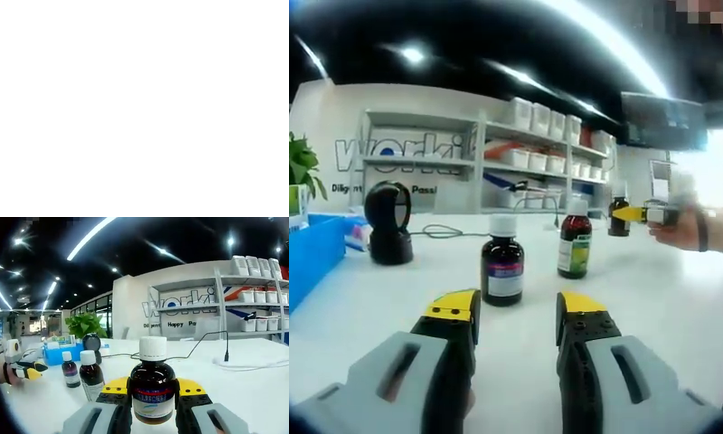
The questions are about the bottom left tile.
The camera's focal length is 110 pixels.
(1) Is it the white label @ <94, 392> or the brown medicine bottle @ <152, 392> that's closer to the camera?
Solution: the brown medicine bottle
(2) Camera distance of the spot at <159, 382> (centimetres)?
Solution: 8 centimetres
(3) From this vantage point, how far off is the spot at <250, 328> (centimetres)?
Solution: 126 centimetres
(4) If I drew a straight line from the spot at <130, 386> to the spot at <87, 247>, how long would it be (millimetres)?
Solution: 3014 millimetres
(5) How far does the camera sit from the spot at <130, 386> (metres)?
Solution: 0.09 metres
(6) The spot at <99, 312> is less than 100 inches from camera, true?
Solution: no
